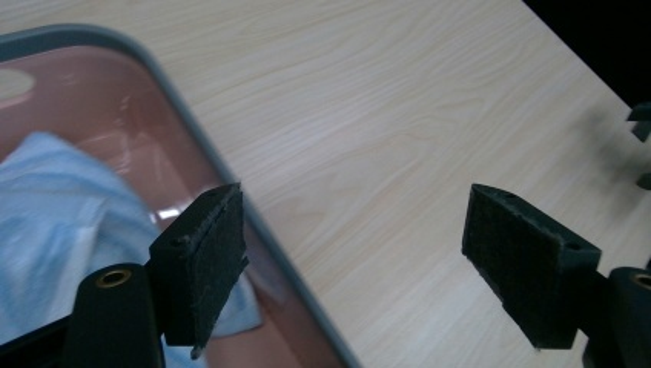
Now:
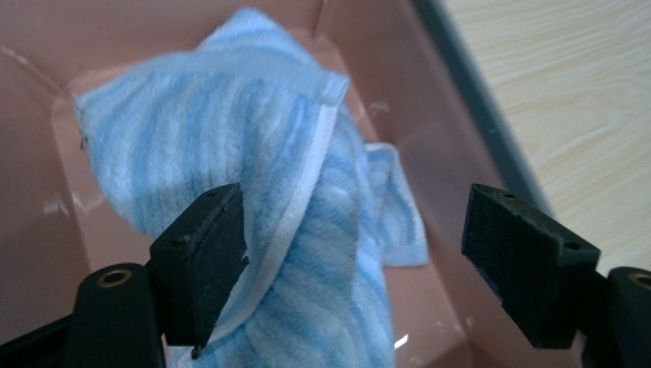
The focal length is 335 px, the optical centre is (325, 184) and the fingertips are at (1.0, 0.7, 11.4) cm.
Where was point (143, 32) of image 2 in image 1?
out of view
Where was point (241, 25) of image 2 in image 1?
[32, 149]
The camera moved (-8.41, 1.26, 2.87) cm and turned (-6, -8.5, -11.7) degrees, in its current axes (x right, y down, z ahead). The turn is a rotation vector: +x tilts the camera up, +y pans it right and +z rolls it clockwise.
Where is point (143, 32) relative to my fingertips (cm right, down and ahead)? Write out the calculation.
Match in image 1: out of view, so can't triangulate
Depth ≈ 18.4 cm
Right of the camera = (x - centre x) · depth / focal length = (143 - 325) · 18.4 / 335 = -10.0 cm
Down from the camera = (y - centre y) · depth / focal length = (32 - 184) · 18.4 / 335 = -8.3 cm
From the fingertips = (right, down, depth) - fingertips = (-10.0, -8.3, 18.4) - (1.0, 0.7, 11.4) = (-11.0, -9.0, 7.0) cm
Would closing now pinch that exact spot? no
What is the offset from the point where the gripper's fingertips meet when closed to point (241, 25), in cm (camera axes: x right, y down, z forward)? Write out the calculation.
Match in image 1: (32, 149)
Lens distortion: small
Corrected for the turn = (32, 149) rotated by (6, 8.5, 11.7) degrees = (119, 69)
Disparity in x = 119 - 241 = -122 px
Pixels from centre = 119 - 325 = -206 px
Depth = (focal length · move right - pixels from centre · move ahead) / disparity = (335 · (-8.41) - (-206) · 2.87) / (-122) = (-2817.35 - (-591.22)) / (-122) = -2226.13 / (-122) = 18.2 cm
Right of the camera = (x - centre x) · depth / focal length = (241 - 325) · 18.2 / 335 = -4.6 cm
Down from the camera = (y - centre y) · depth / focal length = (25 - 184) · 18.2 / 335 = -8.6 cm
From the fingertips = (right, down, depth) - fingertips = (-4.6, -8.6, 18.2) - (1.0, 0.7, 11.4) = (-5.6, -9.3, 6.8) cm
Would closing now pinch that exact spot? no
